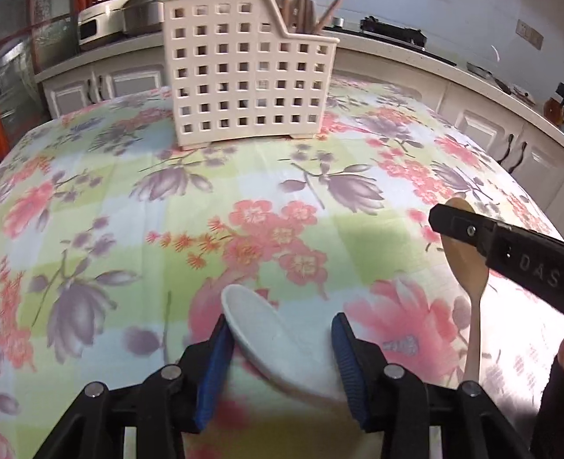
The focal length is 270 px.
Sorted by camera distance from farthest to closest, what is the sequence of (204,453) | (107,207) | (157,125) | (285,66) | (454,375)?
(157,125) > (285,66) > (107,207) > (454,375) > (204,453)

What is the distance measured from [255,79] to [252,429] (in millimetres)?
243

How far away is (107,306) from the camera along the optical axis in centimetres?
12.7

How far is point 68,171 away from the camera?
22.1cm

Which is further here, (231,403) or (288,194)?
(288,194)

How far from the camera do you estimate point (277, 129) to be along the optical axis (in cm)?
25.1

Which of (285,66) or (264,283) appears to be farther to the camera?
(285,66)

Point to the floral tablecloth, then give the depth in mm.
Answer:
[109, 238], 161 mm

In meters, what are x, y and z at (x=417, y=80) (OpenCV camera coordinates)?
(0.351, -0.400, 0.565)

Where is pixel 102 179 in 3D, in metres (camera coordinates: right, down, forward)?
(-0.166, -0.050, 0.208)

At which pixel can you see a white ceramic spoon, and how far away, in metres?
[280, 352], 0.111 metres

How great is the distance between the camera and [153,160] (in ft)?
0.751

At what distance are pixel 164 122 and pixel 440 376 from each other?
35.7 cm

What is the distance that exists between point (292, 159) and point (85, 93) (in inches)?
40.29

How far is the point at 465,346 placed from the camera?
0.124 meters

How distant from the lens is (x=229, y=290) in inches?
4.99

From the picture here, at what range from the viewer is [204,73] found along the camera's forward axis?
192 mm

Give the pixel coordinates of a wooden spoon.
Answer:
(470, 282)

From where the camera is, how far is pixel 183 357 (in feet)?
0.270

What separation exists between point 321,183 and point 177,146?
0.479ft
